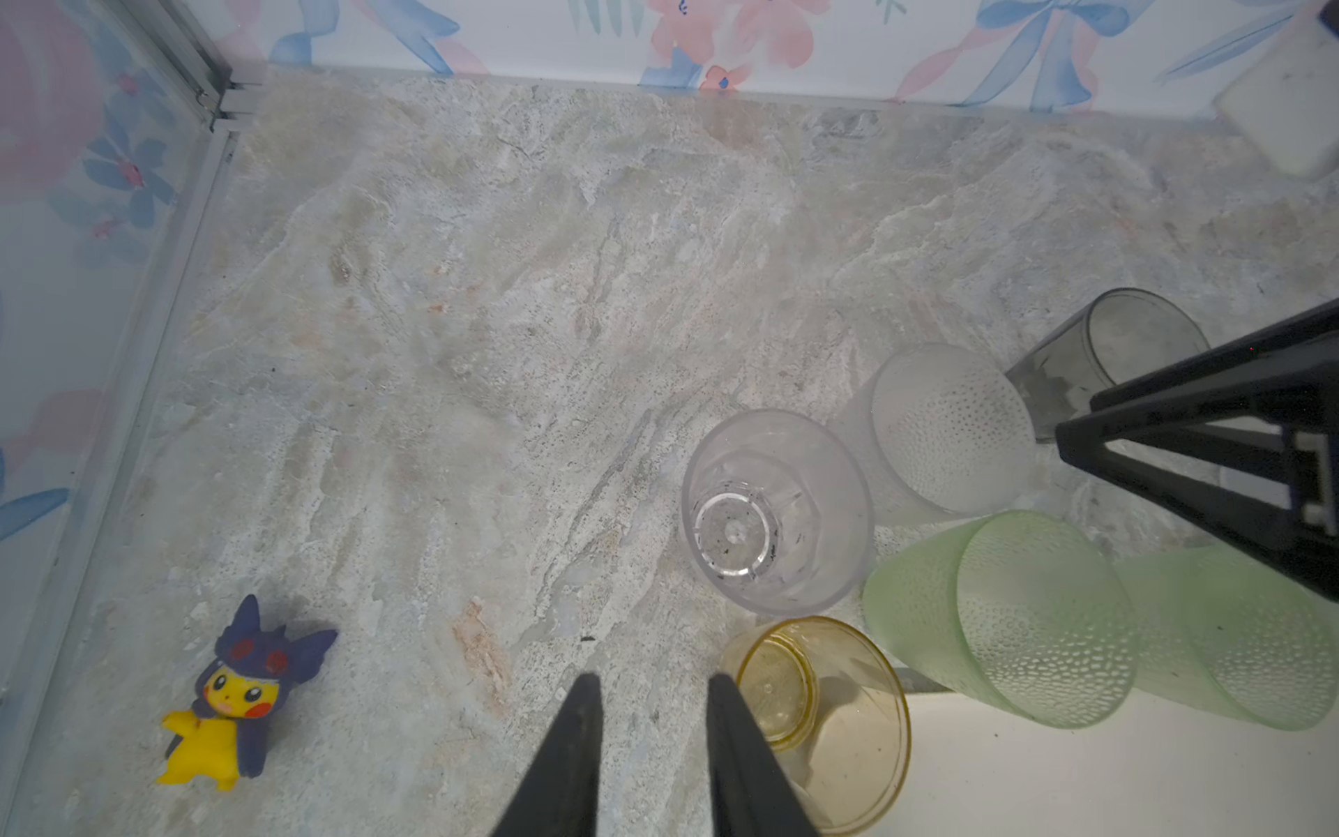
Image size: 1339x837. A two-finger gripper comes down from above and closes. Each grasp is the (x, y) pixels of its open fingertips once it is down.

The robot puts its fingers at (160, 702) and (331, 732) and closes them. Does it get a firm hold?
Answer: Yes

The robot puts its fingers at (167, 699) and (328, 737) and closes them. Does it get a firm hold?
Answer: Yes

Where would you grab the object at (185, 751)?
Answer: [[183, 677], [338, 702]]

